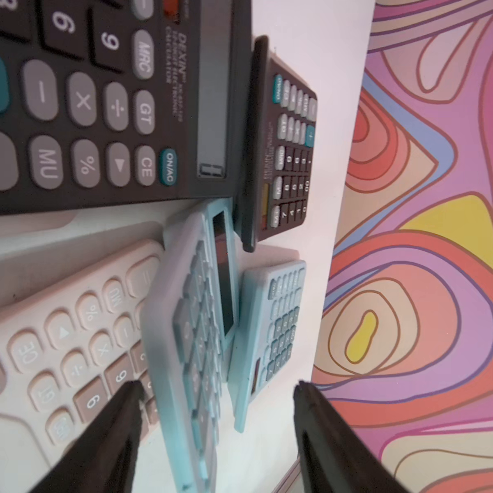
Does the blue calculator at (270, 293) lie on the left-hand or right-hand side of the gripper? The blue calculator at (270, 293)? right.
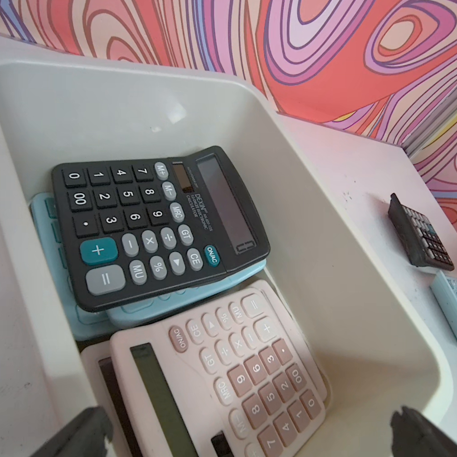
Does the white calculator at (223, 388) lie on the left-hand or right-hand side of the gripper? The white calculator at (223, 388)? left.
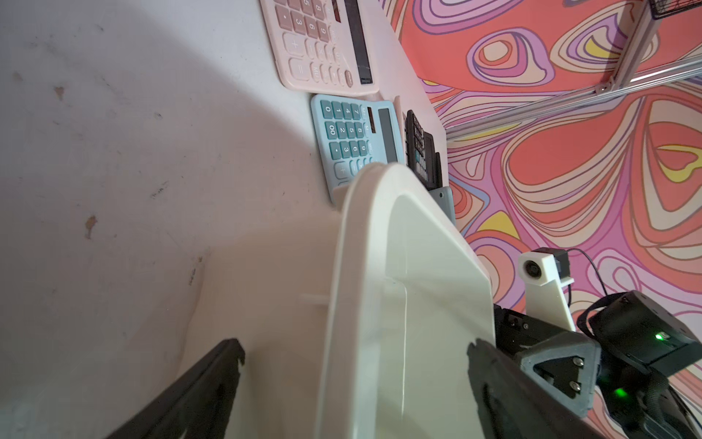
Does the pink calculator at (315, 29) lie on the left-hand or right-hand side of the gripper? The pink calculator at (315, 29)? left.
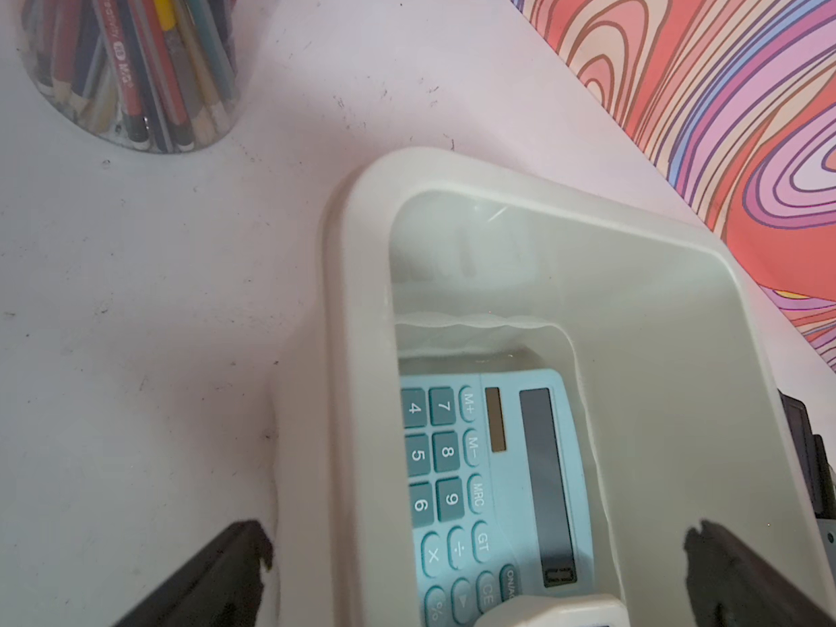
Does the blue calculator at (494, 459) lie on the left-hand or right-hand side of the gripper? The blue calculator at (494, 459)? right.
